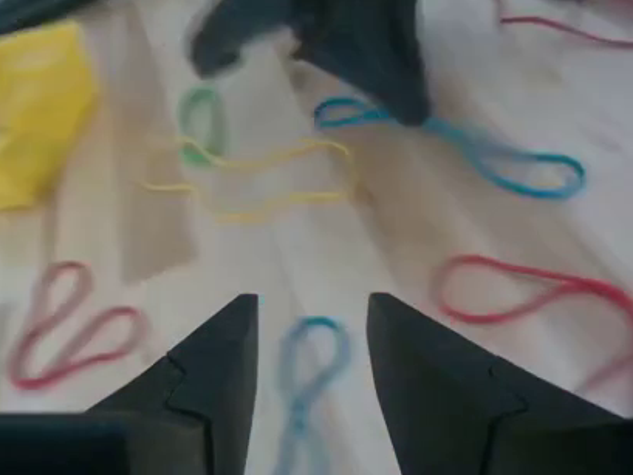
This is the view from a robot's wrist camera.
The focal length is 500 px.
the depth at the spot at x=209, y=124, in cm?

33.6

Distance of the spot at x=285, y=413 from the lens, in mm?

210

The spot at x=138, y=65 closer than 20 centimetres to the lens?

no

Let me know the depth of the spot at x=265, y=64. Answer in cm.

36.2

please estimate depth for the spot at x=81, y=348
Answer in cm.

25.3

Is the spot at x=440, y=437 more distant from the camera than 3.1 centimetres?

yes

